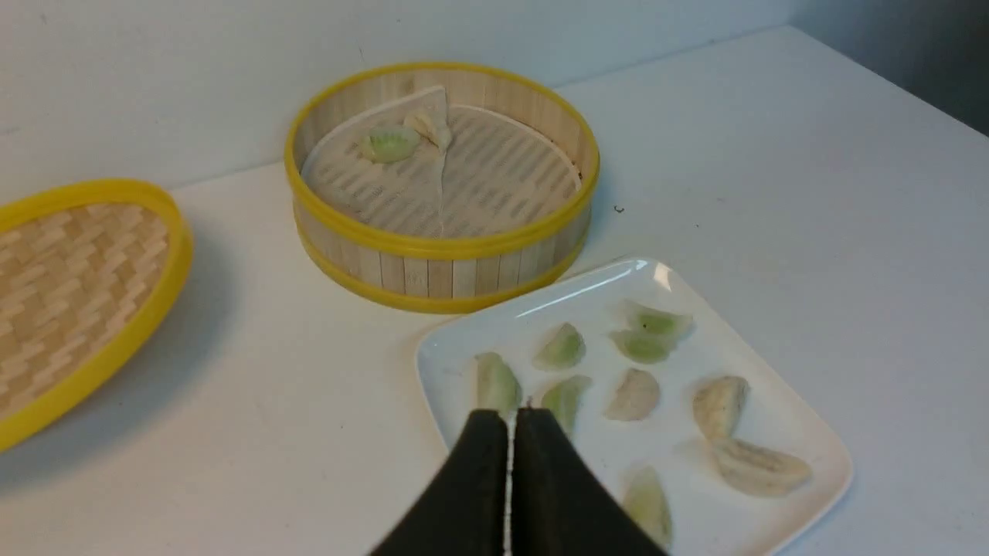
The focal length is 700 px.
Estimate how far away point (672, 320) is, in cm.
52.7
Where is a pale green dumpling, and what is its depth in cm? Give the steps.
Location: (561, 354)
Edges: (547, 370), (579, 333)
Apparent size = sqrt((579 - 547)**2 + (370 - 333)**2) = 49 px
Actual size ~ 3.7 cm
Depth = focal length * actual size / apparent size = 700 * 3.7 / 49 = 52.9 cm
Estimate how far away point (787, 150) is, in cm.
71.3
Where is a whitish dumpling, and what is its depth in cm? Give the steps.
Location: (719, 398)
Edges: (705, 435), (729, 376)
Apparent size = sqrt((729 - 705)**2 + (435 - 376)**2) = 64 px
Actual size ~ 4.5 cm
Depth = focal length * actual size / apparent size = 700 * 4.5 / 64 = 49.2 cm
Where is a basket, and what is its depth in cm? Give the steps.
Location: (475, 240)
Edges: (291, 187), (594, 187)
Apparent size = 594 - 291 = 303 px
Actual size ~ 23.3 cm
Depth = focal length * actual size / apparent size = 700 * 23.3 / 303 = 53.8 cm
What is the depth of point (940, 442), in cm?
48.0
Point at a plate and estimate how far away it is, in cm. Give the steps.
Location: (729, 522)
Edges: (469, 315), (844, 492)
Apparent size = sqrt((844 - 469)**2 + (492 - 315)**2) = 415 px
Actual size ~ 26.9 cm
Depth = focal length * actual size / apparent size = 700 * 26.9 / 415 = 45.4 cm
